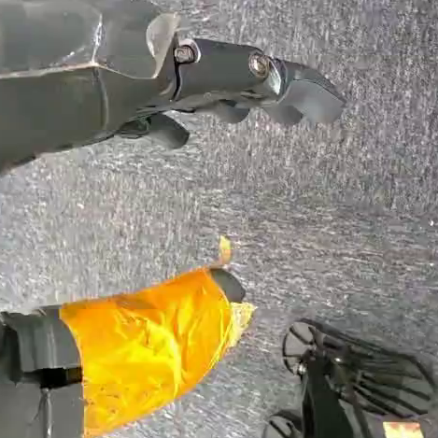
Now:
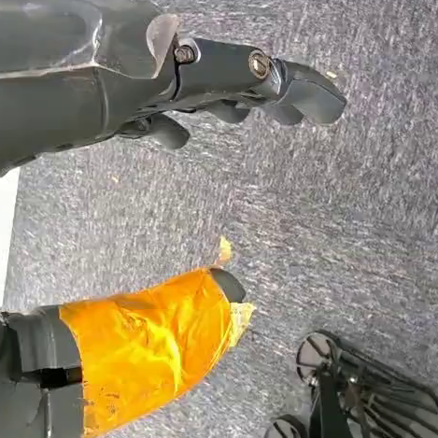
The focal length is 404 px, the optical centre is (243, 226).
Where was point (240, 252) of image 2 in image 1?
[213, 256]
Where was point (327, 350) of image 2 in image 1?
[310, 337]
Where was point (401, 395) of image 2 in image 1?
[385, 367]
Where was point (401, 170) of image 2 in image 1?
[353, 153]
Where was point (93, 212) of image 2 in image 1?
[62, 242]
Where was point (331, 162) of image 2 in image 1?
[288, 156]
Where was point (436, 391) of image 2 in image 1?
[418, 358]
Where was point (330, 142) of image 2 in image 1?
[284, 137]
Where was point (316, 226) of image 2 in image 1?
[282, 219]
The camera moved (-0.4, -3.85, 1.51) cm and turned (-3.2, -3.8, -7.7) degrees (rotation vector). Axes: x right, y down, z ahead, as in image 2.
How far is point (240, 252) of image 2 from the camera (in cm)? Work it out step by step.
Same point in image 1: (213, 256)
Lens distortion: small
Corrected for the turn = (213, 256) rotated by (3.2, 3.8, 7.7) degrees = (238, 231)
Parallax in y = 231 - 252 = -21 px
Pixels from centre = 231 - 226 = 5 px
Depth = (focal length * move down - pixels from centre * move ahead) / parallax = (404 * (-3.85) - 5 * 1.51) / (-21) = (-1555.4 - 7.55) / (-21) = -1562.95 / (-21) = 74.4 cm
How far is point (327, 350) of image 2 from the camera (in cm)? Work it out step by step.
Same point in image 1: (310, 337)
Lens distortion: small
Corrected for the turn = (310, 337) rotated by (3.2, 3.8, 7.7) degrees = (323, 324)
Parallax in y = 324 - 350 = -26 px
Pixels from centre = 324 - 226 = 98 px
Depth = (focal length * move down - pixels from centre * move ahead) / parallax = (404 * (-3.85) - 98 * 1.51) / (-26) = (-1555.4 - 147.98) / (-26) = -1703.38 / (-26) = 65.5 cm
